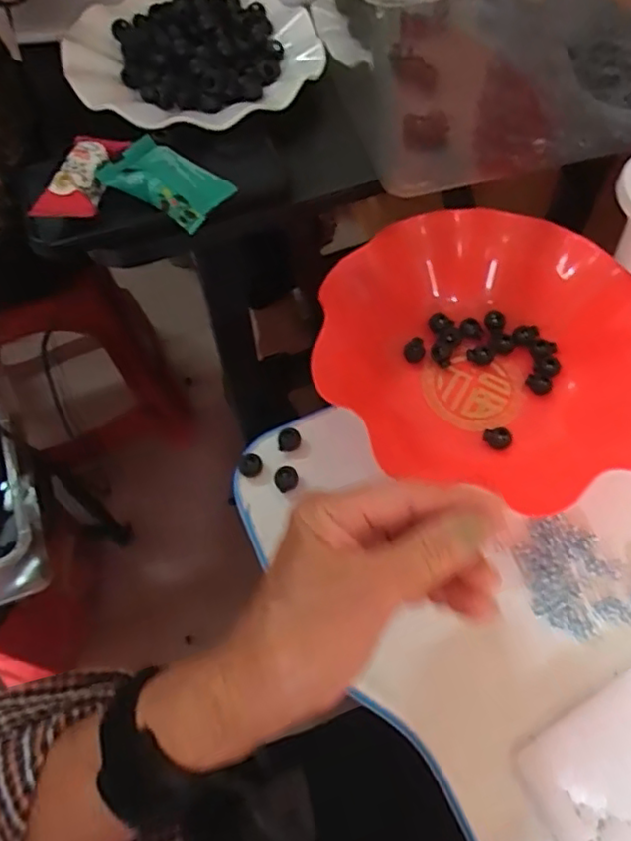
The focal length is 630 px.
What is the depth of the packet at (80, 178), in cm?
39.1
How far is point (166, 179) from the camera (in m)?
0.388
